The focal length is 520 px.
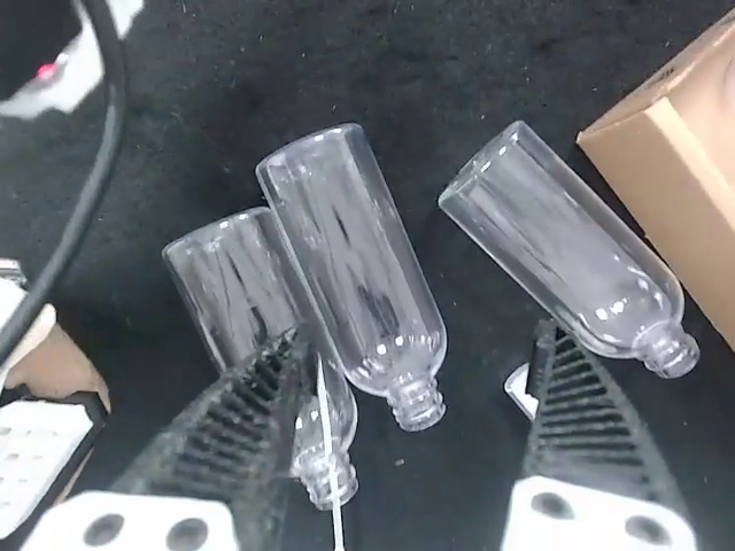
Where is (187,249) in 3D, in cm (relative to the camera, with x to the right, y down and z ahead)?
(-5.9, -0.7, 17.7)

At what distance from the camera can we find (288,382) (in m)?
0.112

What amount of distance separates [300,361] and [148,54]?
0.154 m

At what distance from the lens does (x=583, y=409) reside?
9.5 centimetres

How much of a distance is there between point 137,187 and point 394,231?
0.104m

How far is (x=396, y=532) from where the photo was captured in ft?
0.721

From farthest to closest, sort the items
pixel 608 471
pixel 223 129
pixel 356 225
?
1. pixel 223 129
2. pixel 356 225
3. pixel 608 471

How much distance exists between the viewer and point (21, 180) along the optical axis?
0.203m

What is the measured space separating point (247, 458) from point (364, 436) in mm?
129

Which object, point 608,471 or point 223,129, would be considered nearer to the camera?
point 608,471

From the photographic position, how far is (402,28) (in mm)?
210

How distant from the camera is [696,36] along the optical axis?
0.217m

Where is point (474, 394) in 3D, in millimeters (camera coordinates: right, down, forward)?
(48, 53, 219)

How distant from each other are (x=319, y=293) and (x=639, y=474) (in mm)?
119

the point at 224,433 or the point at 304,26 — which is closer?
the point at 224,433

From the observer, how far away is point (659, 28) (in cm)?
21.6

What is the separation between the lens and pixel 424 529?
8.67 inches
